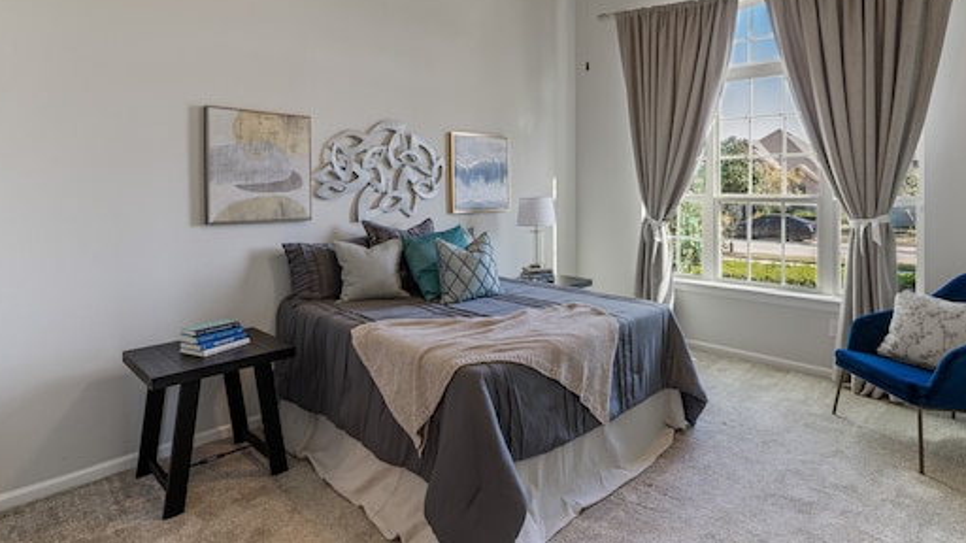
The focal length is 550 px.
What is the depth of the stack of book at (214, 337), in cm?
246.7
